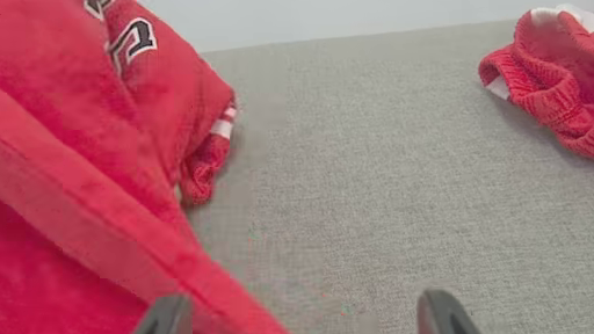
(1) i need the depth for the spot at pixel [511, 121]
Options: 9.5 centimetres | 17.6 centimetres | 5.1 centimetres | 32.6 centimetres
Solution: 32.6 centimetres
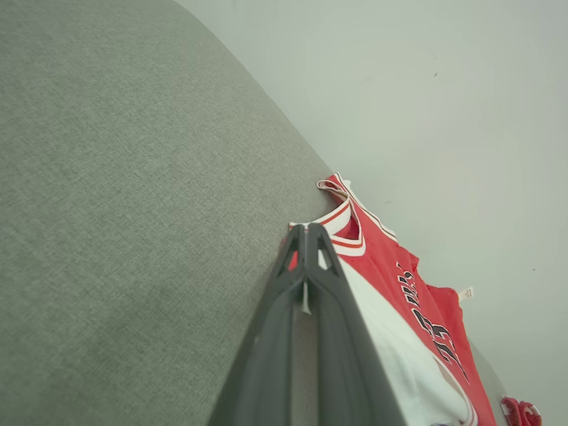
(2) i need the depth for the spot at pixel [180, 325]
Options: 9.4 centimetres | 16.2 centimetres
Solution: 16.2 centimetres
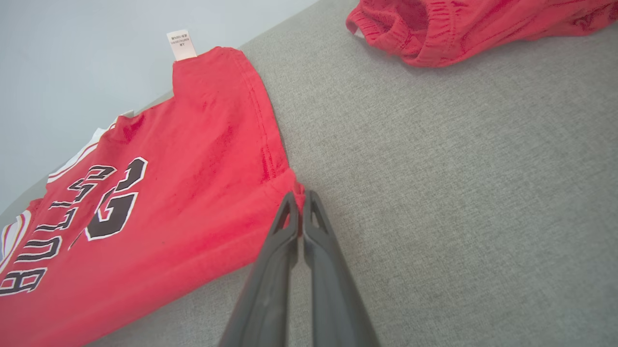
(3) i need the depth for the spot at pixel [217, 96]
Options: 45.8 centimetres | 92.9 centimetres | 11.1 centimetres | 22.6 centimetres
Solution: 22.6 centimetres
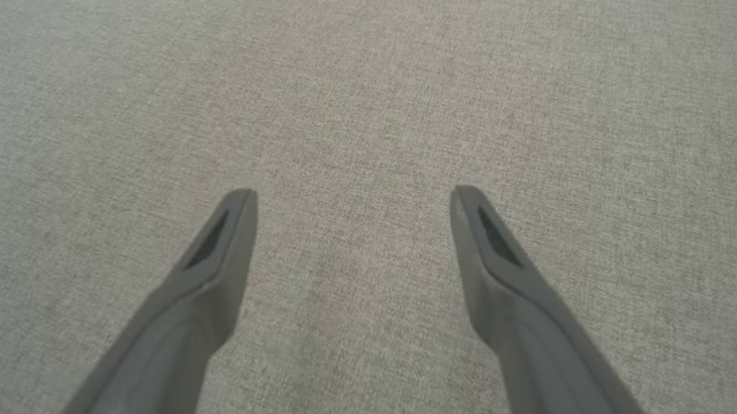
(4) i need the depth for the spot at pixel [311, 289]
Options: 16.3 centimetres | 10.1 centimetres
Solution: 16.3 centimetres
